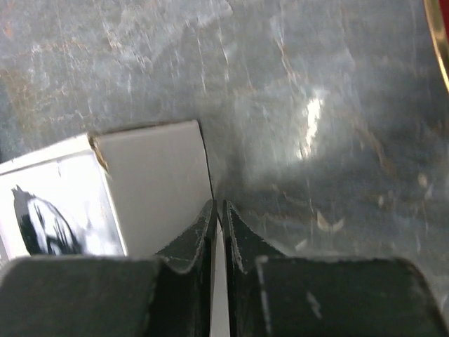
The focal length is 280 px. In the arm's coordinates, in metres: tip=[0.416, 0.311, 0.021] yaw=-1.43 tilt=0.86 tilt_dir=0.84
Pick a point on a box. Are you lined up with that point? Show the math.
Box: pixel (119, 192)
Spot straight below the gripper: (226, 204)
Gap right in the picture ~ -0.010 m
Gap up in the picture ~ 0.022 m
Picture right, in the arm's axes = (cos(yaw), sin(yaw)) = (cos(-1.43), sin(-1.43)) = (0.140, -0.990)
Picture up, in the arm's axes = (-sin(yaw), cos(yaw)) = (0.990, 0.140)
Move = gap right * picture right + gap up * picture up = -0.010 * (0.140, -0.990) + 0.022 * (0.990, 0.140) = (0.020, 0.013) m
Target = tip + move = (0.416, 0.311) + (0.020, 0.013) = (0.436, 0.324) m
Distance to move = sqrt(0.020**2 + 0.013**2) = 0.024 m
Lined up (within 0.02 m)? 0.024 >= 0.02, so no
